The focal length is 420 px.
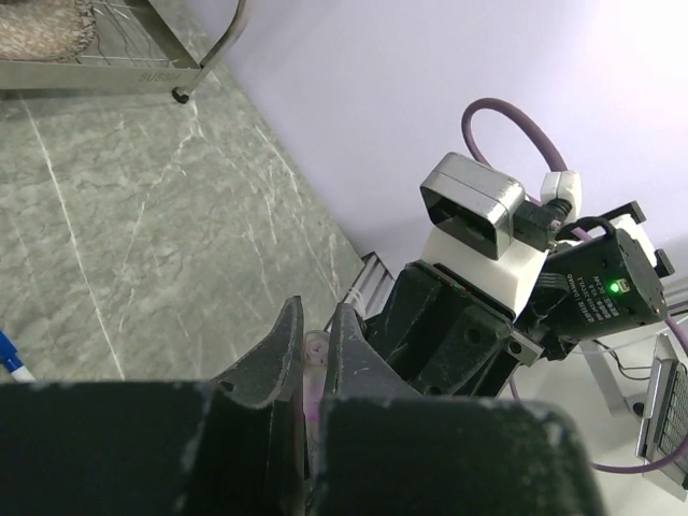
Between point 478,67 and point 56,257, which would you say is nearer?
point 56,257

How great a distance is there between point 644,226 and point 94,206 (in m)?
0.770

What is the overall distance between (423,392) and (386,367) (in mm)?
120

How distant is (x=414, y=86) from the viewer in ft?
2.241

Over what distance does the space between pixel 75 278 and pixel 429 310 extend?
311 mm

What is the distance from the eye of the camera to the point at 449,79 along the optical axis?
2.175 ft

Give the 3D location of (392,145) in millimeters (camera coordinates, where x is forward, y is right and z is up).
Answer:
(733, 88, 201)

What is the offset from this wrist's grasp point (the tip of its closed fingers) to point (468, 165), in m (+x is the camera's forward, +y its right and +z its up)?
(0.036, 0.061, 0.060)

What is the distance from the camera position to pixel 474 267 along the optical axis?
209 millimetres

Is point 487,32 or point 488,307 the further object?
point 487,32

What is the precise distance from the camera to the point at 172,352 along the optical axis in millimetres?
402

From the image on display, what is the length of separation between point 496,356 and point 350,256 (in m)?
0.573

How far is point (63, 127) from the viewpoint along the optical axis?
1.358ft

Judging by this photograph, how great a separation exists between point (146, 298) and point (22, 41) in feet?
0.802

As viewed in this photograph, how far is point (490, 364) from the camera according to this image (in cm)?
19.7

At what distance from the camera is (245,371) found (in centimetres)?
8.4

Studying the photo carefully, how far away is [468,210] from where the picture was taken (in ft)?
0.588

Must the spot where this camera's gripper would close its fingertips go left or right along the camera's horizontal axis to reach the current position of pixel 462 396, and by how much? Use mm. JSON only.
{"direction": "right", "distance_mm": 60}

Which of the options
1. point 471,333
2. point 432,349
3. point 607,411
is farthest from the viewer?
point 607,411

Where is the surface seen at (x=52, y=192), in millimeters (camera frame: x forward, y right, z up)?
(375, -261, 61)

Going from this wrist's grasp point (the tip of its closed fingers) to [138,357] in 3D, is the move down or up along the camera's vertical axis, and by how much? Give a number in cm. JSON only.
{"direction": "down", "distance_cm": 6.8}

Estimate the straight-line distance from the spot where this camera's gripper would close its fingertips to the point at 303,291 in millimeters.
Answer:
460

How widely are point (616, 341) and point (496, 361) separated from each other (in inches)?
26.77

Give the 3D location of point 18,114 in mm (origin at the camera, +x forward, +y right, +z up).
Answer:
(382, -298, 134)

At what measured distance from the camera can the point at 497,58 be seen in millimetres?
632

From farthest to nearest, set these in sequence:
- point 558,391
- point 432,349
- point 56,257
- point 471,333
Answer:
point 558,391 > point 56,257 > point 432,349 > point 471,333
